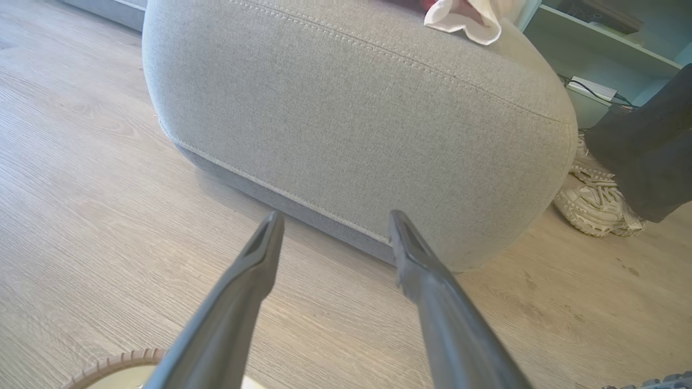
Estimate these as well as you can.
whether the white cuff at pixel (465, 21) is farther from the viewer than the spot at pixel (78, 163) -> no
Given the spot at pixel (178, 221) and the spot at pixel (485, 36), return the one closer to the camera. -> spot at pixel (485, 36)
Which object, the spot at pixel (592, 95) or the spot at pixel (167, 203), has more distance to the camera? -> spot at pixel (592, 95)
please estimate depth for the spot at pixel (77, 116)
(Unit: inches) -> 22.2
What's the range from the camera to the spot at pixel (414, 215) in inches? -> 13.1
